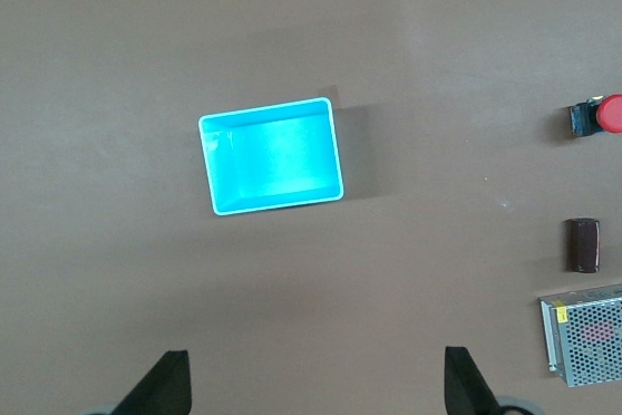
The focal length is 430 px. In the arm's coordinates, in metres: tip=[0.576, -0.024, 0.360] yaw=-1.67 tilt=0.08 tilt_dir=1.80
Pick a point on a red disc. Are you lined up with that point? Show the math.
Red disc: pixel (616, 115)
Spot straight below the gripper: (361, 212)
Gap right in the image: about 0.261 m
Gap up in the image: about 0.106 m
Image right, in the arm's axes = (cos(yaw), sin(yaw)) = (cos(-1.67), sin(-1.67)) = (-0.099, -0.995)
Image up, in the arm's axes = (-sin(yaw), cos(yaw)) = (0.995, -0.099)
Move = gap right * image right + gap up * image up = 0.261 * (-0.099, -0.995) + 0.106 * (0.995, -0.099) = (0.080, -0.270) m
New position = tip + move = (0.576, -0.024) + (0.080, -0.270) = (0.656, -0.294) m
Length of the move = sqrt(0.080^2 + (-0.270)^2) = 0.282 m
Lined up (within 0.02 m)? 0.282 >= 0.02, so no
